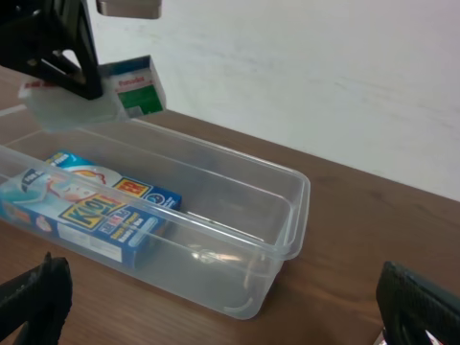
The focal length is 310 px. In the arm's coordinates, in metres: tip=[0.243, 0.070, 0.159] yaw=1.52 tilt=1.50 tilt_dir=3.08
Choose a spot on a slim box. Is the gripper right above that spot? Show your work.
Slim box: at (139, 88)
Going straight down, the gripper lands: below the image
Error right in the image ≈ -0.074 m
Error up in the image ≈ 0.199 m
Image right, in the arm's axes = (cos(yaw), sin(yaw)) = (cos(1.52), sin(1.52)) = (0.051, 0.999)
Image up, in the arm's axes = (-sin(yaw), cos(yaw)) = (-0.999, 0.051)
Move = error right · image right + error up · image up = -0.074 · (0.051, 0.999) + 0.199 · (-0.999, 0.051) = (-0.203, -0.064) m
Goal = tip + move = (0.243, 0.070) + (-0.203, -0.064) = (0.040, 0.006) m
Distance to move = √((-0.203)² + (-0.064)²) = 0.213 m
Lined up (within 0.02 m)? 0.213 ≥ 0.02, so no
